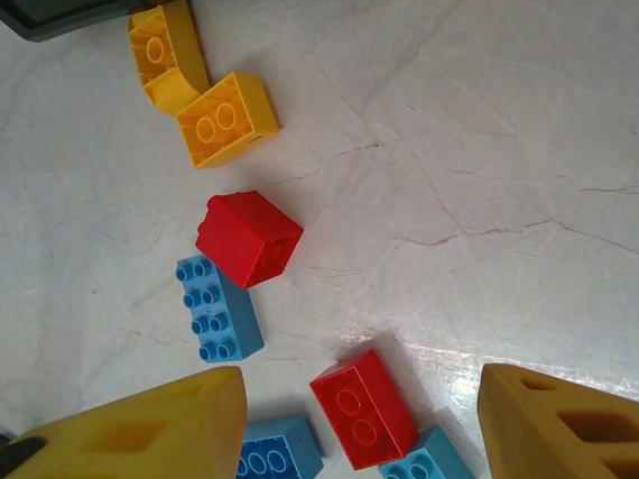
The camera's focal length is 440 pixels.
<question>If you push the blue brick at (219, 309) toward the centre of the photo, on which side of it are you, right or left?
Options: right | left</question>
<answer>left</answer>
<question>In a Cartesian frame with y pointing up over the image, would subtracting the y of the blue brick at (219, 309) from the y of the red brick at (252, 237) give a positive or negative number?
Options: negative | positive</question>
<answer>positive</answer>
